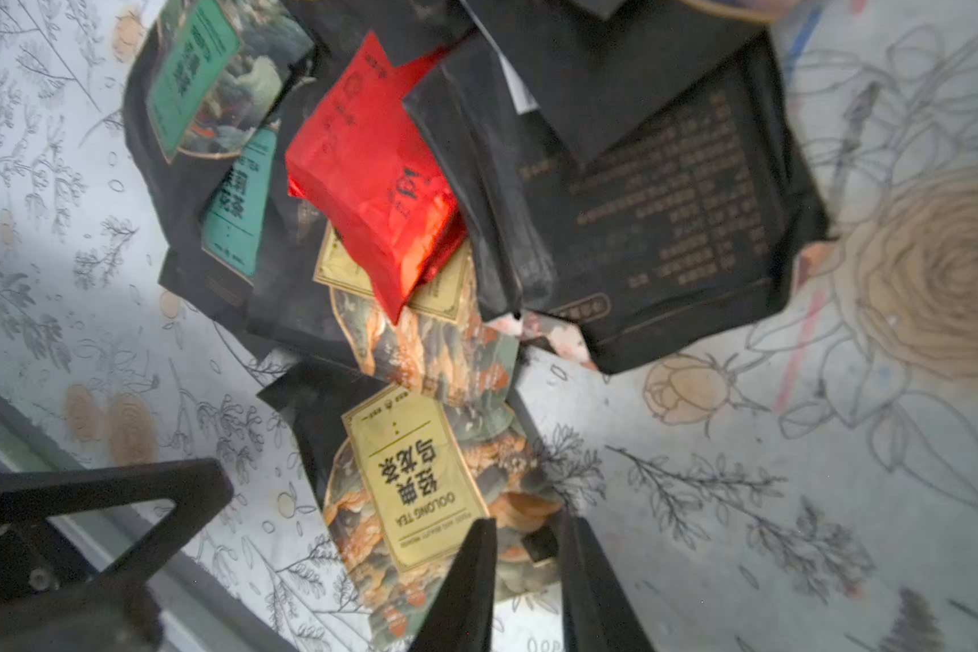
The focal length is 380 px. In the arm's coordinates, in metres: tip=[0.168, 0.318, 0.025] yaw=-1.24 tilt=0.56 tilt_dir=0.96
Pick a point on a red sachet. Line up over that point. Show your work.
Red sachet: pixel (364, 169)
Spot straight below the gripper: (544, 518)
Gap right in the image: about -0.039 m
Gap up in the image: about 0.085 m
Image right, in the arm's axes = (cos(yaw), sin(yaw)) = (cos(-1.24), sin(-1.24)) = (0.325, -0.946)
Image up, in the arm's axes = (-sin(yaw), cos(yaw)) = (0.946, 0.325)
Move = gap right * image right + gap up * image up = -0.039 * (0.325, -0.946) + 0.085 * (0.946, 0.325) = (0.068, 0.065) m
Goal = tip + move = (0.168, 0.318) + (0.068, 0.065) = (0.236, 0.383) m
Distance to move = sqrt(0.068^2 + 0.065^2) = 0.094 m
Already lined up (within 0.02 m)? 0.094 >= 0.02, so no
